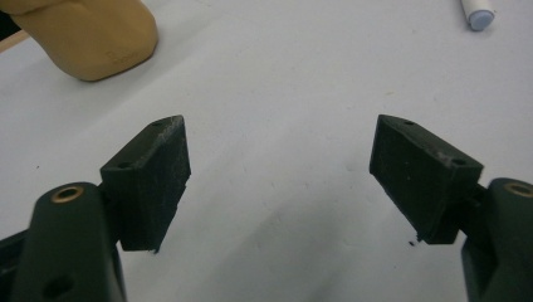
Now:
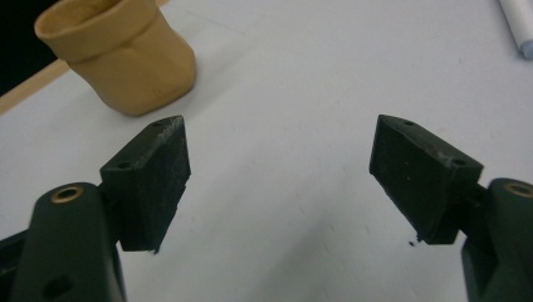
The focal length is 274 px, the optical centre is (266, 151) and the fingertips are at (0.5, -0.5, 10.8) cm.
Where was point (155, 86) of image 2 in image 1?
[111, 49]
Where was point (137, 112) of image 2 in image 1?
[93, 78]
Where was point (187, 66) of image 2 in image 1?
[147, 31]
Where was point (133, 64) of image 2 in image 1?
[84, 22]
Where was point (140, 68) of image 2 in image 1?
[92, 27]
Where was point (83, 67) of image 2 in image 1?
[27, 19]
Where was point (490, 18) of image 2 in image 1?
out of view
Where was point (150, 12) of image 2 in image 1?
out of view
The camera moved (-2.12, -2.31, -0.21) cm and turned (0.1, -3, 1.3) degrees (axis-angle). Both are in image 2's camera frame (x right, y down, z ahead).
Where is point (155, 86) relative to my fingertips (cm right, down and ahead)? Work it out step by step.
In image 1: (111, 49)
Lens distortion: small
Without the rotation = (111, 49) rotated by (-0.1, 3, -1.3) degrees = (127, 56)
Parallax in y = 56 - 86 = -30 px
Pixels from centre = 56 - 151 = -95 px
Depth = (focal length * move down - pixels from centre * move ahead) / parallax = (274 * (-2.31) - (-95) * (-0.21)) / (-30) = (-632.94 - 19.95) / (-30) = -652.89 / (-30) = 21.8 cm
Right of the camera = (x - centre x) * depth / focal length = (155 - 266) * 21.8 / 274 = -8.8 cm
Down from the camera = (y - centre y) * depth / focal length = (86 - 151) * 21.8 / 274 = -5.2 cm
Offset = (right, down, depth) - fingertips = (-8.8, -5.2, 21.8) - (0.5, -0.5, 10.8) = (-9.3, -4.7, 11.0) cm
Would closing now pinch that exact spot? no
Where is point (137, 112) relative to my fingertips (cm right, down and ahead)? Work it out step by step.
In image 1: (93, 78)
Lens distortion: small
Without the rotation = (93, 78) rotated by (-0.1, 3, -1.3) degrees = (111, 84)
Parallax in y = 84 - 112 = -28 px
Pixels from centre = 84 - 151 = -67 px
Depth = (focal length * move down - pixels from centre * move ahead) / parallax = (274 * (-2.31) - (-67) * (-0.21)) / (-28) = (-632.94 - 14.07) / (-28) = -647.01 / (-28) = 23.1 cm
Right of the camera = (x - centre x) * depth / focal length = (137 - 266) * 23.1 / 274 = -10.9 cm
Down from the camera = (y - centre y) * depth / focal length = (112 - 151) * 23.1 / 274 = -3.3 cm
Offset = (right, down, depth) - fingertips = (-10.9, -3.3, 23.1) - (0.5, -0.5, 10.8) = (-11.4, -2.8, 12.3) cm
Would closing now pinch that exact spot? no
